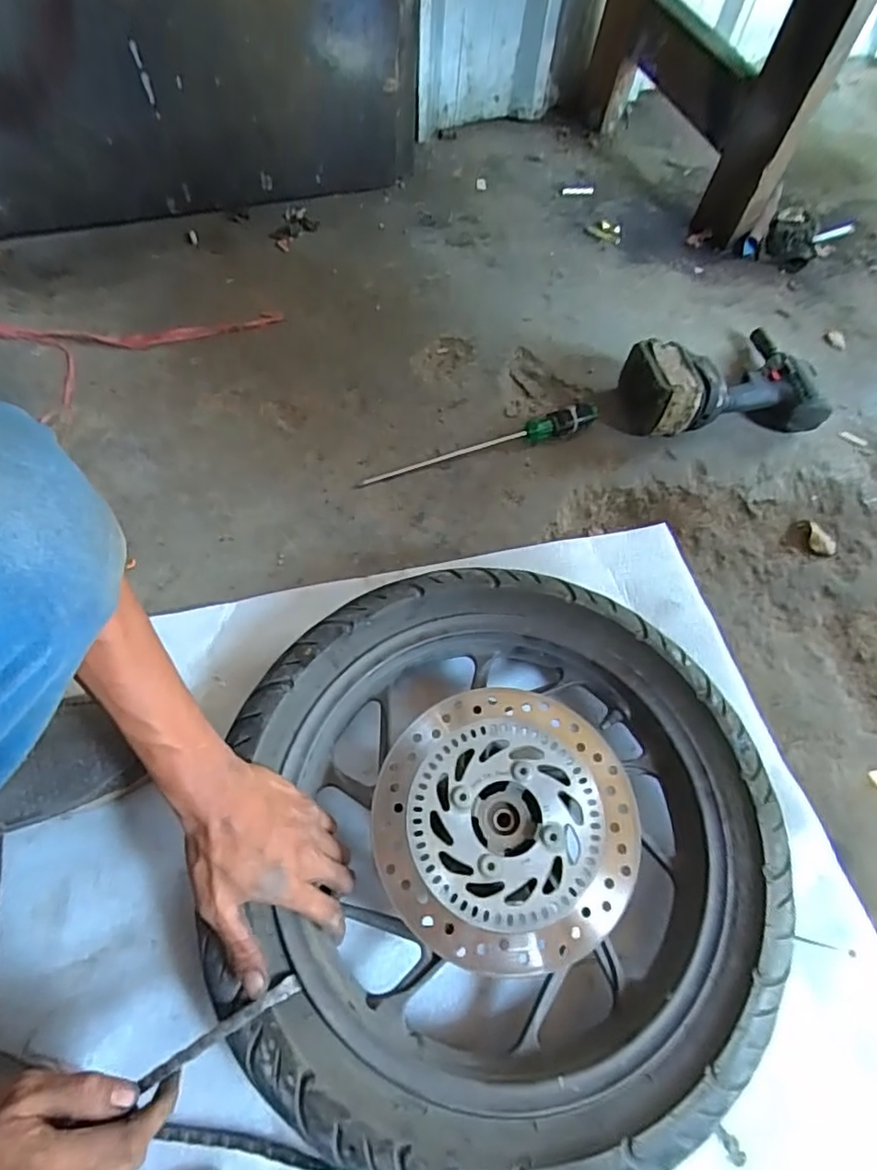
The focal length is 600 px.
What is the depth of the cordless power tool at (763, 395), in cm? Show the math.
Edges: (616, 388), (816, 384)
True size across the view ~ 27.9 cm
Apparent size = sqrt((816 - 616)**2 + (388 - 384)**2) = 200 px
Distance from the camera = focal length * true size / apparent size = 600 * 27.9 / 200 = 83.7 cm
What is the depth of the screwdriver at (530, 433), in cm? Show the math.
Edges: (359, 488), (590, 404)
True size across the view ~ 32.0 cm
Apparent size = sqrt((590 - 359)**2 + (488 - 404)**2) = 246 px
Distance from the camera = focal length * true size / apparent size = 600 * 32.0 / 246 = 78.0 cm
